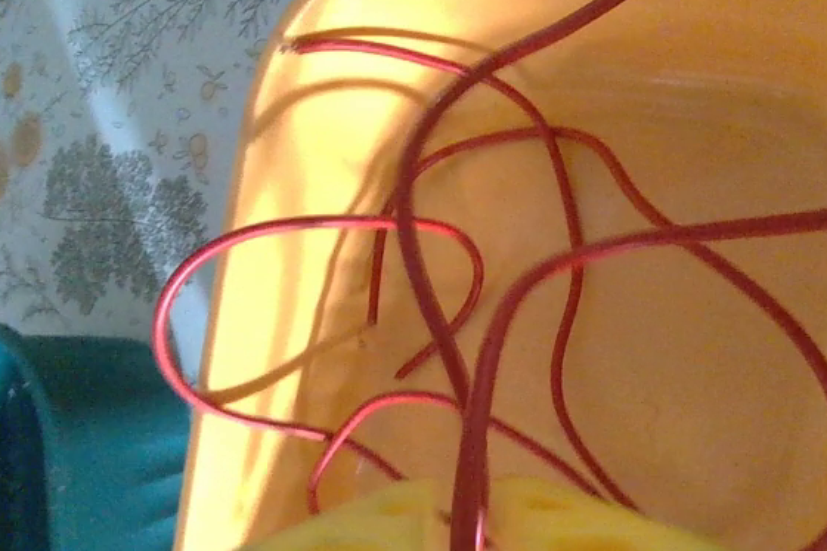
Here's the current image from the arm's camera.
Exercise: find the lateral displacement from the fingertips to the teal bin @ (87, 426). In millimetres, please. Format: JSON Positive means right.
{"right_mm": -130}
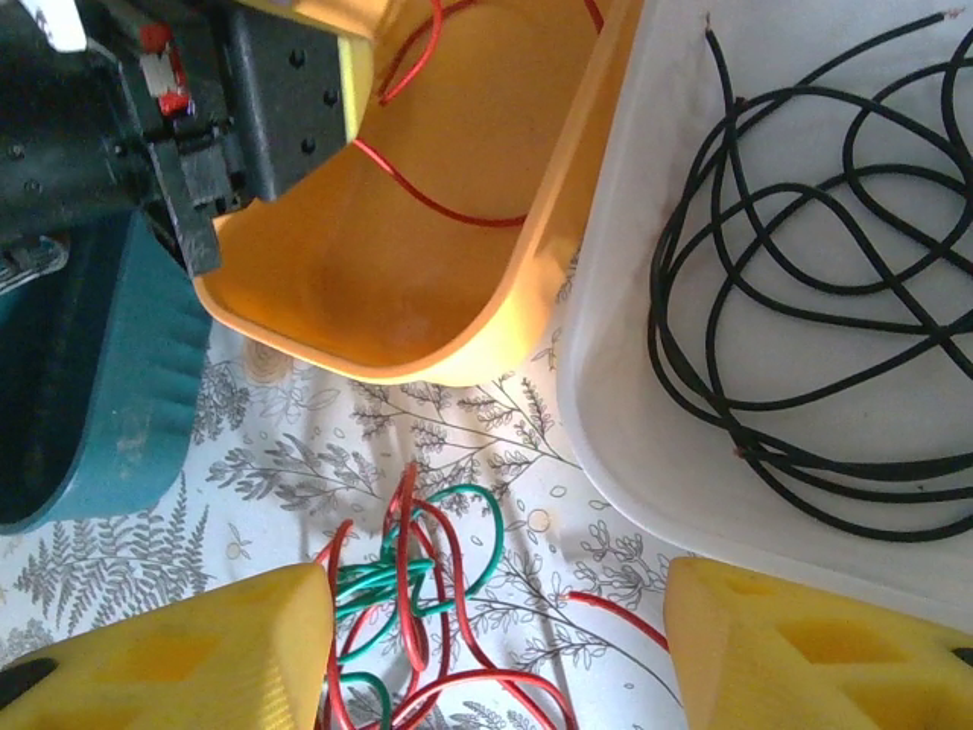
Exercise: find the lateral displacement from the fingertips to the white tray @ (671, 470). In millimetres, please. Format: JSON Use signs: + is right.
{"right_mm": 65}
